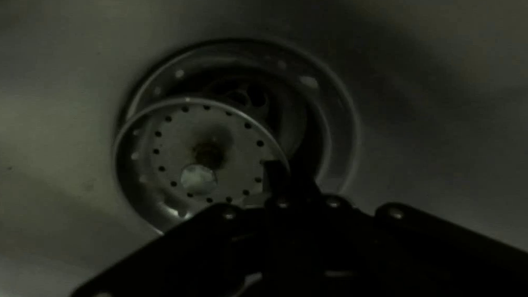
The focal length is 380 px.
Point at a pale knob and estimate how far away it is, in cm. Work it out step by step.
Position in the image: (199, 180)
Edge pixels: (181, 174), (215, 187)
Size in pixels = sqrt((215 - 181)**2 + (187 - 174)**2) = 36 px
Actual size ~ 1.7 cm
Depth = focal length * actual size / size in pixels = 380 * 1.7 / 36 = 17.9 cm
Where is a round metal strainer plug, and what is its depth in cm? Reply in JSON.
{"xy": [211, 133], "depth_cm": 16.8}
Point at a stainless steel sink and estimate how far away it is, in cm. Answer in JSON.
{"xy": [34, 112], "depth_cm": 18.5}
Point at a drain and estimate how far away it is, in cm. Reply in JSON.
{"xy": [343, 116], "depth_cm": 17.9}
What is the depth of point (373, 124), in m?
0.180
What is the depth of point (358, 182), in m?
0.198
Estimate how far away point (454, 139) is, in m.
0.181
